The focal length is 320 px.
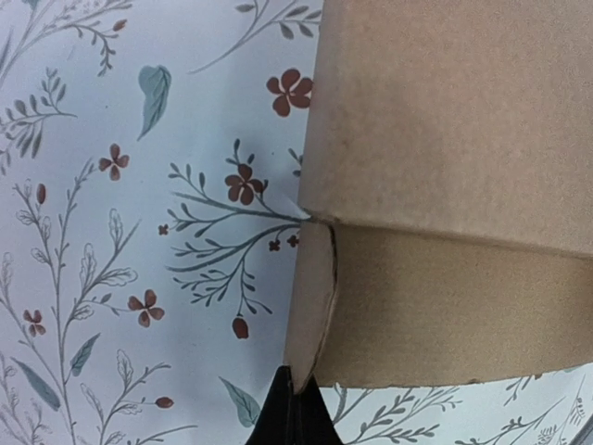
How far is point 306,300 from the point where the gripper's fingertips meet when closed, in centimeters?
2.7

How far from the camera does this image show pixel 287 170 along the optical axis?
104 millimetres

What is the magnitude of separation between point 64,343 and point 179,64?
12.4 centimetres

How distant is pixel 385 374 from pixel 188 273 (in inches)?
3.22

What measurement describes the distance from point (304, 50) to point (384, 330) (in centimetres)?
10.4

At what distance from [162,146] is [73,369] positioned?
4.12 inches

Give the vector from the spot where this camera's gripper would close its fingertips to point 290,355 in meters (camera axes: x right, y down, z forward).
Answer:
(-0.002, -0.003, 0.013)

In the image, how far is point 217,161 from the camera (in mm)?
103

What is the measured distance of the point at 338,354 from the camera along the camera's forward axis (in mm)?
105

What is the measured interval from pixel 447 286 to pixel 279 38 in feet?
0.358

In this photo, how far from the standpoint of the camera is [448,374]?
10.8 centimetres

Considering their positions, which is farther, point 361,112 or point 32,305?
point 32,305

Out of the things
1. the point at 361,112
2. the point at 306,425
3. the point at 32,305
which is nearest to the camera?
the point at 306,425

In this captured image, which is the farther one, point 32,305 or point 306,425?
point 32,305

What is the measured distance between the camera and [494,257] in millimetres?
104

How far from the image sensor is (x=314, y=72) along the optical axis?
10.2 centimetres

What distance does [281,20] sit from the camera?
0.102 meters

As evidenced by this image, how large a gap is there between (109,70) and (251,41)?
57 mm

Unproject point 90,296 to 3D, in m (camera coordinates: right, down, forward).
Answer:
(-0.080, 0.031, 0.104)

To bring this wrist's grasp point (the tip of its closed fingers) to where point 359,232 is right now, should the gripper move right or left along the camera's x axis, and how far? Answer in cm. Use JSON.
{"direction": "right", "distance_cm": 2.1}

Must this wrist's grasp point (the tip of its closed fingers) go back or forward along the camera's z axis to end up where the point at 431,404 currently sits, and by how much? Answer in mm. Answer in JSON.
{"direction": "forward", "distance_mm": 19}

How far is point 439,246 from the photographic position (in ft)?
0.339

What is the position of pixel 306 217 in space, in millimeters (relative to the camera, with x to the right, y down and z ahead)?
(4, 0, 105)

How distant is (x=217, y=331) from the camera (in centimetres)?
10.6

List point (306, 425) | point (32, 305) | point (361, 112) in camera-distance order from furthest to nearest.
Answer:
point (32, 305), point (361, 112), point (306, 425)

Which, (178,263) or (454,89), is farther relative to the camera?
(178,263)

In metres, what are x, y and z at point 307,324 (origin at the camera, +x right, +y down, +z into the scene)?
(0.004, 0.037, 0.104)
